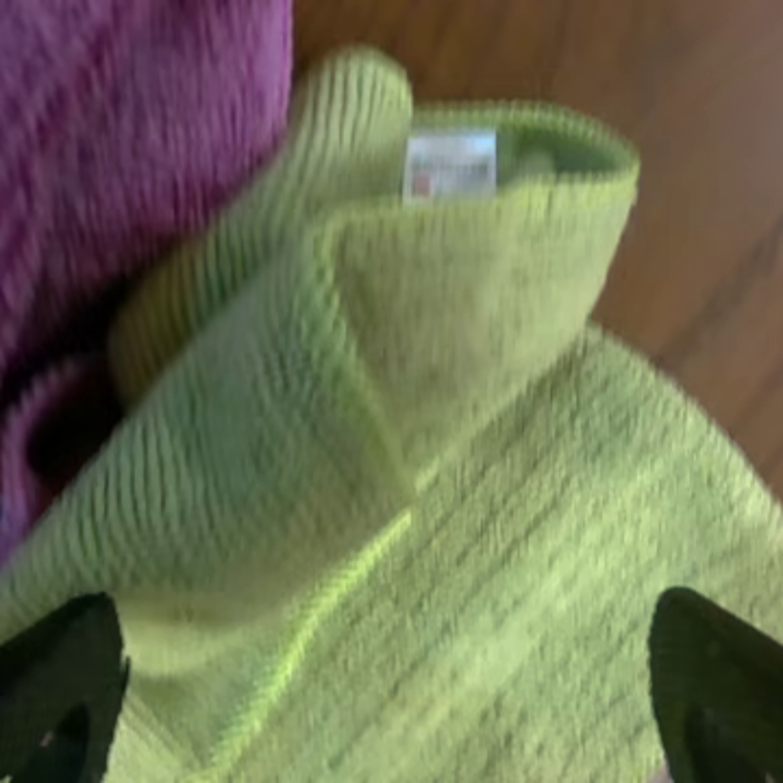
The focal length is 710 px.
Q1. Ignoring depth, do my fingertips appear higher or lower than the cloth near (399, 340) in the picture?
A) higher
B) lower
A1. B

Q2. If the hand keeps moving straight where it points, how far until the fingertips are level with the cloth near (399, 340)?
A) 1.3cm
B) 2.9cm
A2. B

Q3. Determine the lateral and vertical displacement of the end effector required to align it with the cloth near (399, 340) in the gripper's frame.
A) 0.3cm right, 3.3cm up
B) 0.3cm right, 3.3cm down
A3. A

